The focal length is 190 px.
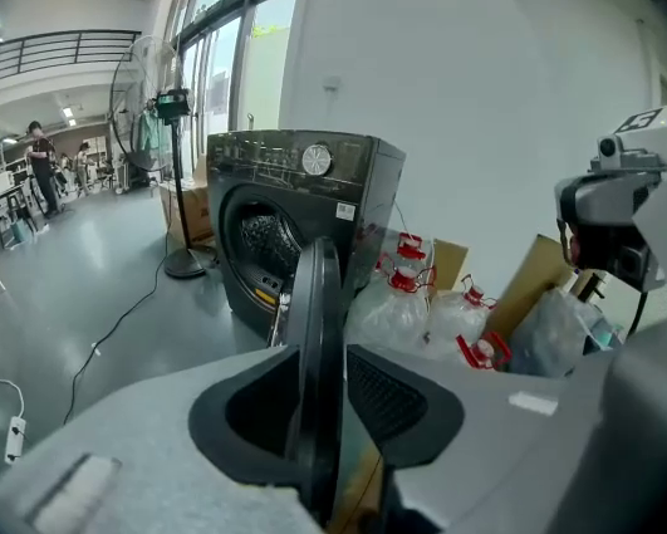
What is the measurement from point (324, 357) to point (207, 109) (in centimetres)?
295.4

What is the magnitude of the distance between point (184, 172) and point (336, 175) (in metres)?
3.350

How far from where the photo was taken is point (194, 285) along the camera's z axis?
1.013 m

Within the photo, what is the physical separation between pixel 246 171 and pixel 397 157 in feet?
1.462

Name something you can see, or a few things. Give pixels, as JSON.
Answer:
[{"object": "door", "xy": [320, 313]}]

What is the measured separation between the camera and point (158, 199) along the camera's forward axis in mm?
2050

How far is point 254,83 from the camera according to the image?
1.269 meters

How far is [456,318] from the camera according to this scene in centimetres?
69.3

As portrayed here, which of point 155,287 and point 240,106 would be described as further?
point 240,106

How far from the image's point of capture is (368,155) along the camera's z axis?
322mm

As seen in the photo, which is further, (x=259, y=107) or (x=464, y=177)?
(x=259, y=107)

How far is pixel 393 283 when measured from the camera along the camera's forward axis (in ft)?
1.819

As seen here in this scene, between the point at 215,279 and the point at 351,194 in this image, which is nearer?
the point at 351,194

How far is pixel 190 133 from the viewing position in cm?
188.7

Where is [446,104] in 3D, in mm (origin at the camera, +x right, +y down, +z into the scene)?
(573, -779, 679)

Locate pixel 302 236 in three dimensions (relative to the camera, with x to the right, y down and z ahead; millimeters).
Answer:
(-80, -78, 477)

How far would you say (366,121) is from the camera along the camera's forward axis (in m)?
0.881

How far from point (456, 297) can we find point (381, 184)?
62.1cm
